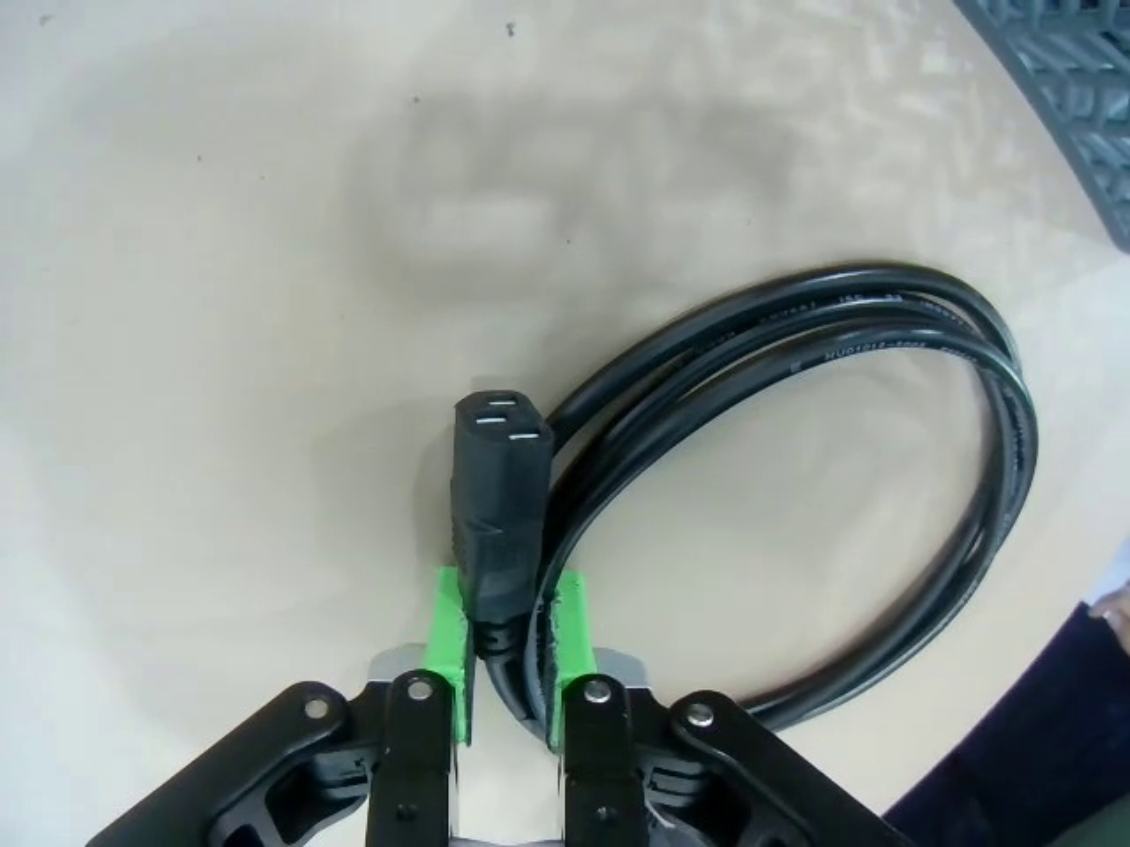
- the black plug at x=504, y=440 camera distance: 110 millimeters
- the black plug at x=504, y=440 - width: 17 millimeters
